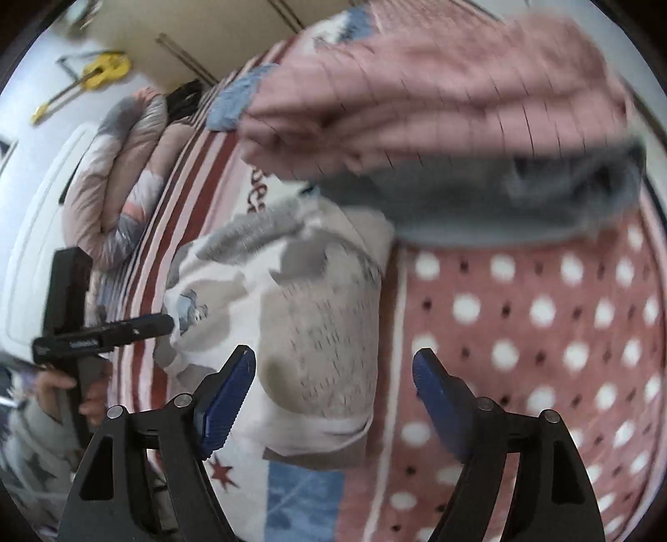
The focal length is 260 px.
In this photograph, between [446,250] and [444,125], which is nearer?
[444,125]

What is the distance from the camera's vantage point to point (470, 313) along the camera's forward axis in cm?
15.5

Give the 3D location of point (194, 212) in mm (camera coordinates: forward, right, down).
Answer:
(415, -253, -131)

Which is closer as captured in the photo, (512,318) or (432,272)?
(512,318)

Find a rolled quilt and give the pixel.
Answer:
(121, 175)

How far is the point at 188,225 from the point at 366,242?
389 mm

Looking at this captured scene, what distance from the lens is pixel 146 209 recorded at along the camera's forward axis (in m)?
0.615

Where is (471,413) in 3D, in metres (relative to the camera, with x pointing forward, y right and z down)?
(0.062, 0.042, 0.039)

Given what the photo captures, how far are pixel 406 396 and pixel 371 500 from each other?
0.300 ft

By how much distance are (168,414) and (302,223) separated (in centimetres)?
13.8

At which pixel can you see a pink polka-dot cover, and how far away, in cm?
(542, 334), 12.4 cm

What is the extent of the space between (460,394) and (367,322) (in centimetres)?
8.3

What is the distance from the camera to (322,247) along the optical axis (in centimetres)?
15.7

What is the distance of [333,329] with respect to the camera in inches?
5.50

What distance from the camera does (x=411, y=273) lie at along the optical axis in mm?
185

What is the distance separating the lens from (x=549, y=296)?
0.417 feet

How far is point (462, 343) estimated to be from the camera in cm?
15.2

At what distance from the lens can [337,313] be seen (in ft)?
0.467

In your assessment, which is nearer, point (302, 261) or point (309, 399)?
point (309, 399)
